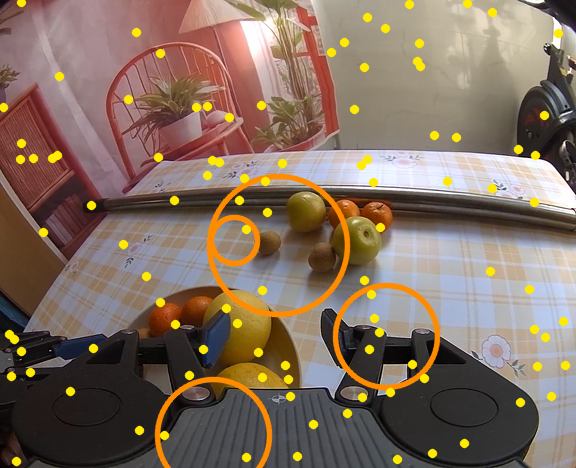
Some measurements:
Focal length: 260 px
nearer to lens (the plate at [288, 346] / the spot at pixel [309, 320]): The plate at [288, 346]
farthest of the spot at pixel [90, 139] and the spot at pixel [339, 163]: The spot at pixel [90, 139]
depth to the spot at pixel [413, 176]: 34.0 centimetres
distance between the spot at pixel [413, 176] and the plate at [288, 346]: 29.7 centimetres
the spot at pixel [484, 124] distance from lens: 95.5 centimetres
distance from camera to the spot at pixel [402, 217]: 29.1 centimetres
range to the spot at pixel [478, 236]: 23.9 centimetres
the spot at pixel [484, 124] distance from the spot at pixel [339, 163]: 122.4 centimetres
